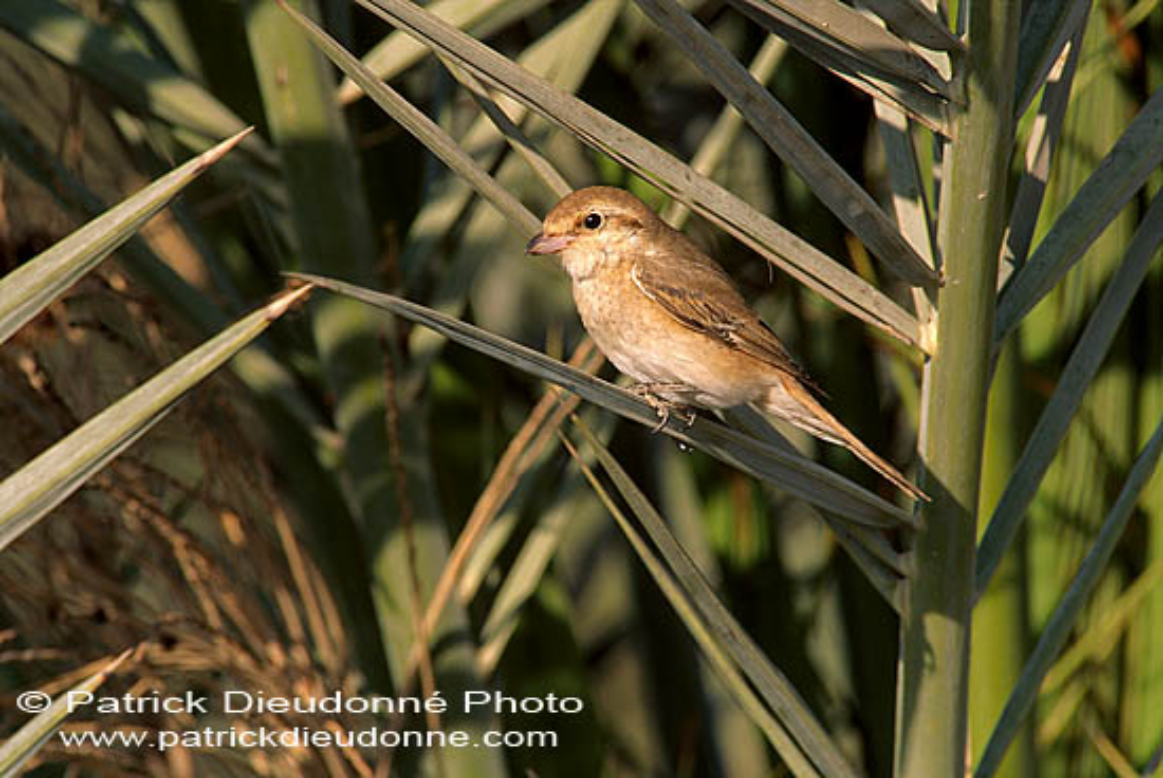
<question>What's the distance to the pale brown bird from the camera position?
A. 26.4 centimetres B. 74.8 centimetres C. 44.5 centimetres</question>
<answer>B</answer>
<question>Tell me if the point at [466, 390] is nearer to the camera than 200 centimetres.
A. Yes B. No</question>
<answer>A</answer>
<question>What is the distance between the pale brown bird @ [681, 318] and the point at [466, 390], measured point to point?
A. 12.2 centimetres B. 2.6 centimetres C. 5.7 centimetres</question>
<answer>A</answer>
<question>How far does the point at [123, 165] lie from the point of view of this shot?
A. 82.8 centimetres B. 46.6 centimetres C. 147.3 centimetres</question>
<answer>A</answer>
<question>How far does the point at [411, 423] lie from the point of view of this shot?
A. 74.1 centimetres B. 46.7 centimetres</question>
<answer>A</answer>
<question>What's the depth of the point at [286, 72] in this frame?
A. 37.4 centimetres B. 71.0 centimetres C. 134.8 centimetres</question>
<answer>B</answer>
